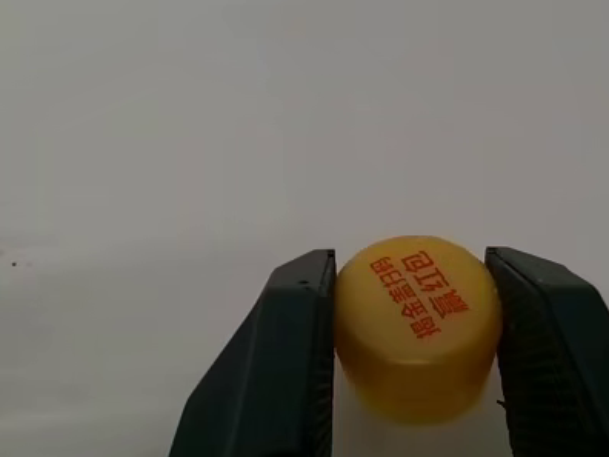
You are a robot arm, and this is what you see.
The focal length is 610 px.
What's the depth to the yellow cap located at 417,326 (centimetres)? 8.5 cm
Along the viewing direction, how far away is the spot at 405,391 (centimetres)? 8.6 cm
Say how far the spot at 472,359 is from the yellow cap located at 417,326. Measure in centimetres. 0.9 cm
